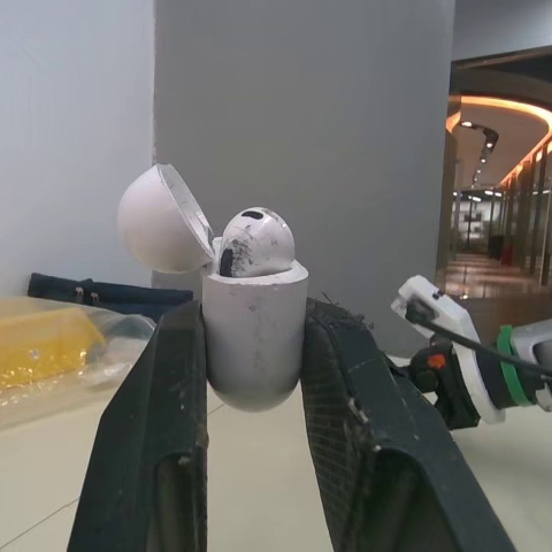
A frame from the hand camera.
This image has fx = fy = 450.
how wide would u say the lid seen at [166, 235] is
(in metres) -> About 0.017 m.
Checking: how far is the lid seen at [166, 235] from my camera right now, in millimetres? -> 85 mm.
